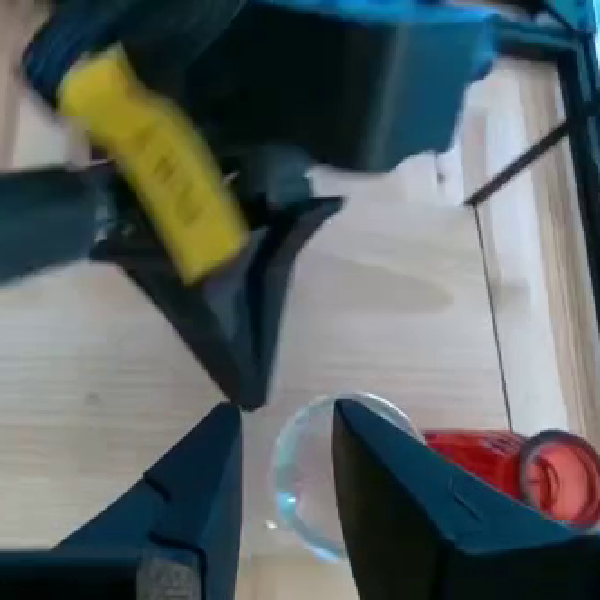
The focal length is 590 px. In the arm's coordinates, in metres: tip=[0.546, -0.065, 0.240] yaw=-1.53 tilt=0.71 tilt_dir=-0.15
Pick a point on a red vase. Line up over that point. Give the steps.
Red vase: pixel (543, 474)
Going straight down, the gripper lands at: (190, 491)
Gap right in the image ≈ 0.119 m
Gap up in the image ≈ 0.001 m
Image right, in the arm's axes = (cos(yaw), sin(yaw)) = (cos(-1.53), sin(-1.53)) = (0.041, -0.999)
Image up, in the arm's axes = (-sin(yaw), cos(yaw)) = (0.999, 0.041)
Move = gap right × image right + gap up × image up = 0.119 × (0.041, -0.999) + 0.001 × (0.999, 0.041) = (0.006, -0.119) m
New position = tip + move = (0.546, -0.065) + (0.006, -0.119) = (0.552, -0.184) m
Distance to move = √(0.006² + (-0.119)²) = 0.119 m
Lined up before the move (within 0.02 m)? 0.119 ≥ 0.02, so no
